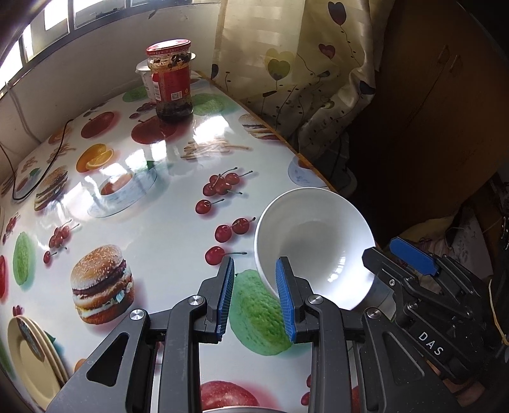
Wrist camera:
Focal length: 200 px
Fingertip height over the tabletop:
61 millimetres
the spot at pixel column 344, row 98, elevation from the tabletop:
18 millimetres
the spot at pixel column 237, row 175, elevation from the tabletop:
0 millimetres
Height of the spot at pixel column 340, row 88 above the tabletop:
29 millimetres
